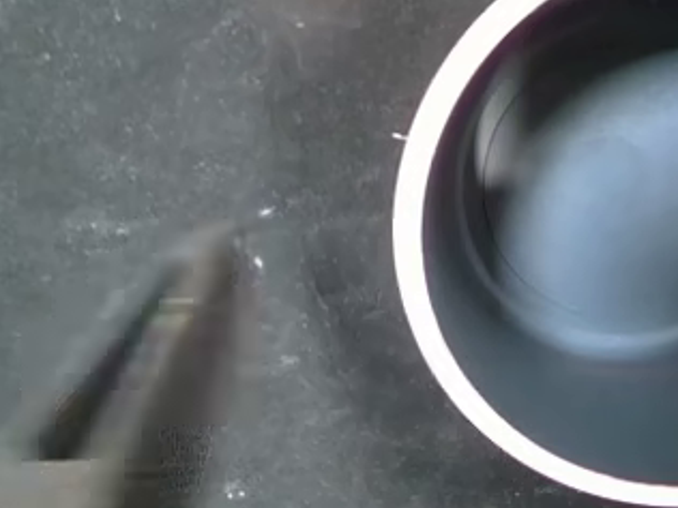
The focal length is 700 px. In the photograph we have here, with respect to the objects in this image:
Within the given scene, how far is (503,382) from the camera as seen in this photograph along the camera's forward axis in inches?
4.75

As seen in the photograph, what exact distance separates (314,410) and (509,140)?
3.08 inches

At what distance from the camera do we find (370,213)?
0.156 m

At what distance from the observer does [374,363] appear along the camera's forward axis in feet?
0.534

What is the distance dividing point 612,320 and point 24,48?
0.145 m

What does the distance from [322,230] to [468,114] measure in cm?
4.2

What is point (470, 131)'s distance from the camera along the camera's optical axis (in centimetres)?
14.8

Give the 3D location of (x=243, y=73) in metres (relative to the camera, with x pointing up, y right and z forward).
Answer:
(0.039, -0.020, 0.155)

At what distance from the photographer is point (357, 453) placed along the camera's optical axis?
16.8 centimetres

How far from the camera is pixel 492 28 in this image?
9.2cm

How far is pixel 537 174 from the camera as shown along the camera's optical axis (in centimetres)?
14.7

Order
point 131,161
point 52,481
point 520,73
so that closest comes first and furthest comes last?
point 52,481
point 520,73
point 131,161

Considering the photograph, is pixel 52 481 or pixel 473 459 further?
pixel 473 459

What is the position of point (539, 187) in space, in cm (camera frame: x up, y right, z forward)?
(1.5, 4.4, 14.8)

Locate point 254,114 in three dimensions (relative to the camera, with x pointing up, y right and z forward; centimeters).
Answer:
(3.1, -1.8, 15.6)

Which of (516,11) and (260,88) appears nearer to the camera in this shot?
(516,11)

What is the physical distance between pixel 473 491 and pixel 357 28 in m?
0.111

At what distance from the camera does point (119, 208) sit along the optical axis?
16.7 cm

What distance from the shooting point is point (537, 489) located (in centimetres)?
16.2

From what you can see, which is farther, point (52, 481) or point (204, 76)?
point (204, 76)

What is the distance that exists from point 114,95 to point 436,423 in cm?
10.5

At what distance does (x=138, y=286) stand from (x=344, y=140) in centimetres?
6.0

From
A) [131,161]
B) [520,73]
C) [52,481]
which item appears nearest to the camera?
[52,481]
